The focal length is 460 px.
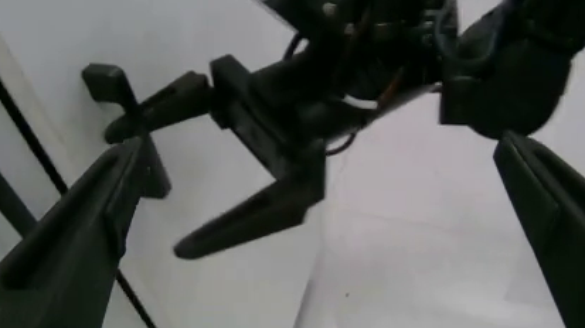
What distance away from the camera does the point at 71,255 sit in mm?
86

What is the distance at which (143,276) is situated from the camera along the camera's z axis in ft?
1.253

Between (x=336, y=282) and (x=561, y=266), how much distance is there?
84.3 cm

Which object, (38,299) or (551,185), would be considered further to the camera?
(551,185)

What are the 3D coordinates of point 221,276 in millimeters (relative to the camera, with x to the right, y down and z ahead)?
(-81, 128, 520)

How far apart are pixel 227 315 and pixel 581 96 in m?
1.077

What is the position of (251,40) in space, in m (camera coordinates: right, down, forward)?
(-0.048, -0.142, 0.534)

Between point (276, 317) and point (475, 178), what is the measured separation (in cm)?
58.3

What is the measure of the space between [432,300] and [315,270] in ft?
0.770

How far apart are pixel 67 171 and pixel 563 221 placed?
293 mm

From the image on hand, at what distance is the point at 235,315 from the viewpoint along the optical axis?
0.572 meters

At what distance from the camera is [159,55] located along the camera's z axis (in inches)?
15.05

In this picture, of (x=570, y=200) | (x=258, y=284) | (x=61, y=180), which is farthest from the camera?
(x=258, y=284)

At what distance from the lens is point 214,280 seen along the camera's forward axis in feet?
1.659

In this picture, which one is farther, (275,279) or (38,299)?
(275,279)

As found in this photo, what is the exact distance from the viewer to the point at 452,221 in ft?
3.184

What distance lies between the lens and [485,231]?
0.939 meters

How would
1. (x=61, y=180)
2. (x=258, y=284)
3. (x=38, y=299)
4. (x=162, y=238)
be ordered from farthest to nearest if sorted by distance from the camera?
1. (x=258, y=284)
2. (x=162, y=238)
3. (x=61, y=180)
4. (x=38, y=299)

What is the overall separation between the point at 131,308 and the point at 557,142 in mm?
1041

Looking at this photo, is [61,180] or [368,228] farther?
[368,228]

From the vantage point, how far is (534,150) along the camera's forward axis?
11.7 centimetres

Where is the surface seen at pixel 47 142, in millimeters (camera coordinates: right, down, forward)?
(-156, -14, 291)

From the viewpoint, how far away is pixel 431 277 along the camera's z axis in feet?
2.913
